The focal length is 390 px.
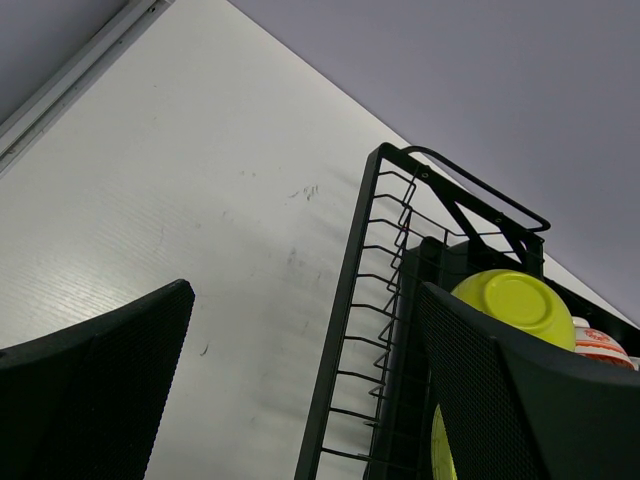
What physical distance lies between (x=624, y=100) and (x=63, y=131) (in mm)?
572

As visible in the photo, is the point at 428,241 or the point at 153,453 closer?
the point at 153,453

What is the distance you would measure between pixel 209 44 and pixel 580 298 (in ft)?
1.988

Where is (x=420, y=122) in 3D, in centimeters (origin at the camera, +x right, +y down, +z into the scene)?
(13.9, -16.4, 53.4)

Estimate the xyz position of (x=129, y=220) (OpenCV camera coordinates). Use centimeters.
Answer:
(-17.6, -2.1, 36.3)

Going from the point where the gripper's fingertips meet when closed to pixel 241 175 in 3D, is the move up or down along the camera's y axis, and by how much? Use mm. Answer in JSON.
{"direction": "up", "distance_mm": 92}

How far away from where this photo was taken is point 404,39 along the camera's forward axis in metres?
0.446

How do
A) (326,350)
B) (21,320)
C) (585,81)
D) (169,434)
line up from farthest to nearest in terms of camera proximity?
(585,81) → (169,434) → (21,320) → (326,350)

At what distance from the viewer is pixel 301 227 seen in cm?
45.1

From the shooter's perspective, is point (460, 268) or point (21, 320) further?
point (460, 268)

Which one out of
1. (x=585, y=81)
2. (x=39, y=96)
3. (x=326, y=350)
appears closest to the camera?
(x=326, y=350)

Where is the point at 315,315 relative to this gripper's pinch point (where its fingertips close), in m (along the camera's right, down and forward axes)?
(0.003, 0.062, 0.280)

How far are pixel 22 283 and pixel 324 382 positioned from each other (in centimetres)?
25.6

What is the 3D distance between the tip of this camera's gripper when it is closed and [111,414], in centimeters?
7.6

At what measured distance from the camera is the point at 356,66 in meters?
0.497

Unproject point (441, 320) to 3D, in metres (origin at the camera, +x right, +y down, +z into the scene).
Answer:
(0.038, 0.024, 0.121)

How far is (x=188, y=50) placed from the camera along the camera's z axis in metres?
0.441

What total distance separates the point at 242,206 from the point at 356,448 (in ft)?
0.929

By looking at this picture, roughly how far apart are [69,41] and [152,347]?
41.3cm

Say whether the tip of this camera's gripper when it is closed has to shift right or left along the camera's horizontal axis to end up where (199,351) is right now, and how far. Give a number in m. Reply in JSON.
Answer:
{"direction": "left", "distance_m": 0.104}

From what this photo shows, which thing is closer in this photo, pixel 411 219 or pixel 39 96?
pixel 39 96

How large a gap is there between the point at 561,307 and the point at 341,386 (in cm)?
22.7

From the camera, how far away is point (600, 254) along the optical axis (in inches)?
24.78

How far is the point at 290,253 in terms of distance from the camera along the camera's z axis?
435mm

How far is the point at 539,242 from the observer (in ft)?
1.280

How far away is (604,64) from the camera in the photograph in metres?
0.396

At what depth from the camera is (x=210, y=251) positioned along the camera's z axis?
39.2 centimetres
